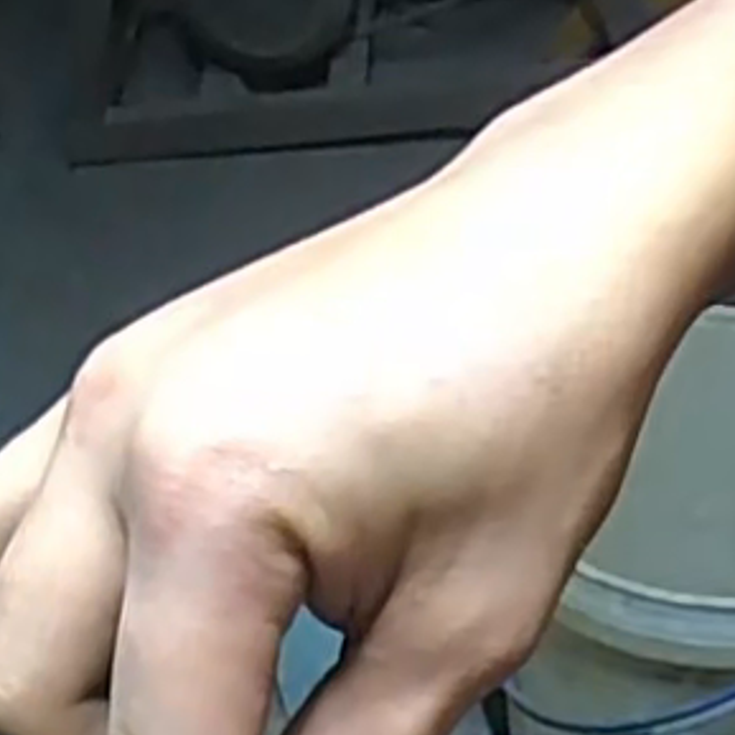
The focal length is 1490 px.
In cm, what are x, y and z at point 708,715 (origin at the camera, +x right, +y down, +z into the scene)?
(18.2, 18.6, 79.3)

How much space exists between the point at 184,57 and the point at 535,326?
1.603m

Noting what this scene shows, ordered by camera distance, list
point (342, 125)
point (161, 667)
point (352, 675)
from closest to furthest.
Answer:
1. point (161, 667)
2. point (352, 675)
3. point (342, 125)

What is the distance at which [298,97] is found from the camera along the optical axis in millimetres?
1640

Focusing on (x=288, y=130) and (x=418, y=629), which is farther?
(x=288, y=130)

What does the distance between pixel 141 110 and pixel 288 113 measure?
0.161 metres

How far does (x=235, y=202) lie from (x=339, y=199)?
123 mm

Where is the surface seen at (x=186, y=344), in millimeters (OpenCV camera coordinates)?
(-26, -3, 211)

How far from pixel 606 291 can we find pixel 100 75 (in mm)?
1606

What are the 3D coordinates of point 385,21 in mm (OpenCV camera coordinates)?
(21, -403, 1747)

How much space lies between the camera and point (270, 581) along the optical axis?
7.57 inches

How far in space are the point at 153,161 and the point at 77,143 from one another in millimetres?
88

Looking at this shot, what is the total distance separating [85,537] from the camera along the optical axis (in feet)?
0.674

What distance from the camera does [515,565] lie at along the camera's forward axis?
20.7 centimetres

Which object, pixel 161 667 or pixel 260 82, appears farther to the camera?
pixel 260 82

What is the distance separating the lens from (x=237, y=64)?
166.7cm

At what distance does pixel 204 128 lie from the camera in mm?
1633

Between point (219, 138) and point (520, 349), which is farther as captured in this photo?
point (219, 138)

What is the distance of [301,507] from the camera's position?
0.192 metres

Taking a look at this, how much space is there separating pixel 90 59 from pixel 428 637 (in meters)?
1.615

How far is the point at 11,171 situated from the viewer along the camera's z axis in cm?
173.0

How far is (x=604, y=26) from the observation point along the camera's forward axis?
64.91 inches

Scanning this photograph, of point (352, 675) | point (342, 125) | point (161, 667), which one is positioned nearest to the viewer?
point (161, 667)
